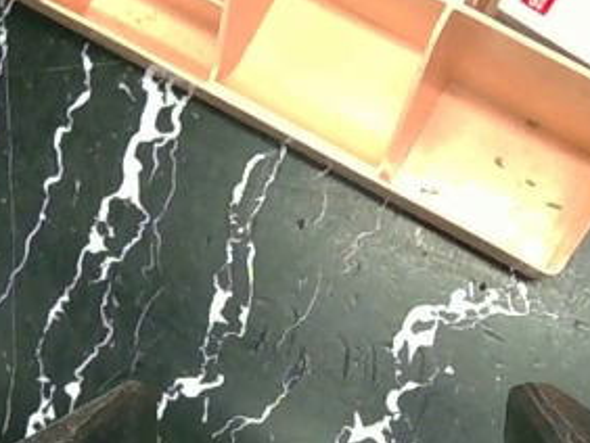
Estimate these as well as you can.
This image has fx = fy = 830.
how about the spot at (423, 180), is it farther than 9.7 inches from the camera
Yes.
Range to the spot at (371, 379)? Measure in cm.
37
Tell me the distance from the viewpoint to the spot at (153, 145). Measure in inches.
16
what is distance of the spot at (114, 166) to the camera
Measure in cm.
40
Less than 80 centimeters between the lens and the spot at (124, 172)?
Yes.
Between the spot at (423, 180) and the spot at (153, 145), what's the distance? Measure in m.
0.13
